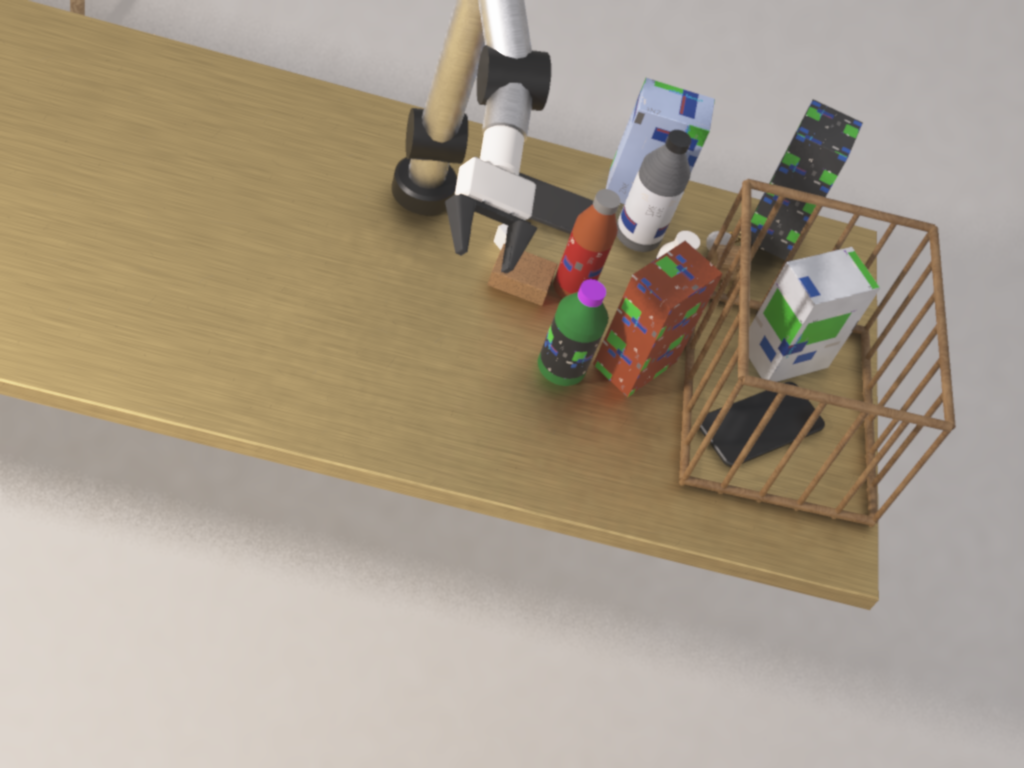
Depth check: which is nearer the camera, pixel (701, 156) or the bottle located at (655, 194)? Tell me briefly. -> The bottle located at (655, 194), it seems.
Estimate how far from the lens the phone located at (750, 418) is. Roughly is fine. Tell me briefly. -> It's roughly 1.8 m from the lens.
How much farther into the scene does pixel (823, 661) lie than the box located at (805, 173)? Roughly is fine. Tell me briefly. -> Looks like 0.7 m.
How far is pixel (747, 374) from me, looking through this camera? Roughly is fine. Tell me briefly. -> About 1.6 m from the camera.
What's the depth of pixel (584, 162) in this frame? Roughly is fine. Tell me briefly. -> Roughly 2.0 m.
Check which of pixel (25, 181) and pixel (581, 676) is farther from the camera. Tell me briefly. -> Pixel (581, 676) is more distant.
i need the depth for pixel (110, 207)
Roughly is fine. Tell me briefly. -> Roughly 1.8 m.
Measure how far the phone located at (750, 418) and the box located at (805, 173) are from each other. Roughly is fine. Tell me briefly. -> They're about 0.3 m apart.
